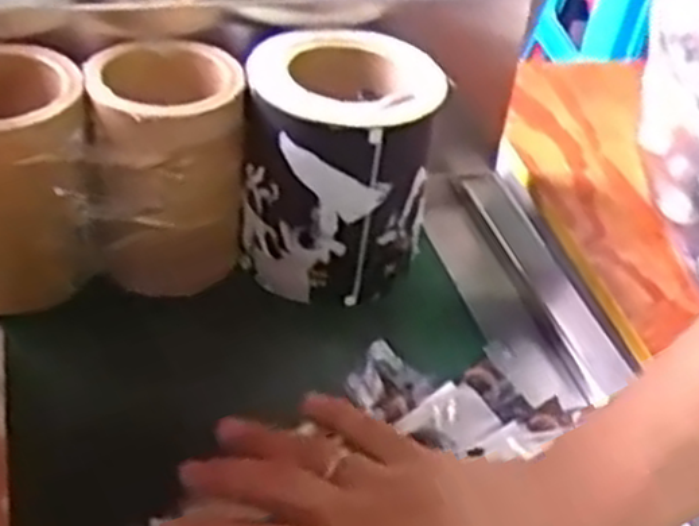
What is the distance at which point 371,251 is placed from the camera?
0.655 metres

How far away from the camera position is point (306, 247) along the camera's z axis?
0.646 metres

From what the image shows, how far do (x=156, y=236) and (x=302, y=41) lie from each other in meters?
0.159

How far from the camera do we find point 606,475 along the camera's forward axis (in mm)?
347

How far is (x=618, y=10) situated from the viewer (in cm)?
182.3

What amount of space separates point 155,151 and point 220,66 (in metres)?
0.075

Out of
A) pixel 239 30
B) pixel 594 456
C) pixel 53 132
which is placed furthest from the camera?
pixel 239 30

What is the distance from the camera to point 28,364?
2.113 ft

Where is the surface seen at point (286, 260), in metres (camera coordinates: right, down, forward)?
(-0.041, -0.001, 0.658)

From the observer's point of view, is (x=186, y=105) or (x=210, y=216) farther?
(x=210, y=216)

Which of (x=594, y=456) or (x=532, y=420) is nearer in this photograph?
(x=594, y=456)

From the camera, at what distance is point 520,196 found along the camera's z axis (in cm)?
81.8

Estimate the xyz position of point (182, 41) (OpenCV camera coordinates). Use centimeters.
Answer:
(-10.6, -14.1, 64.8)

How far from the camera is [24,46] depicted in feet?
2.042

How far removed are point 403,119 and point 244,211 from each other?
0.428 feet

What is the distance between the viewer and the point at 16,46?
2.043 feet

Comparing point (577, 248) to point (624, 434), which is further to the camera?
point (577, 248)

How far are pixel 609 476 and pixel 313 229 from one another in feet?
1.064

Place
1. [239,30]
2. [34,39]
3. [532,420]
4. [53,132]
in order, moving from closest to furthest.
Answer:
[532,420]
[53,132]
[34,39]
[239,30]

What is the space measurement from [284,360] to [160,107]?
0.209 meters

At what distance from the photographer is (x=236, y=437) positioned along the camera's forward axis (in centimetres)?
43.5

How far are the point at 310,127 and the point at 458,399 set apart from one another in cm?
18.7

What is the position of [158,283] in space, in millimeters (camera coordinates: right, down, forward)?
(-123, 13, 654)
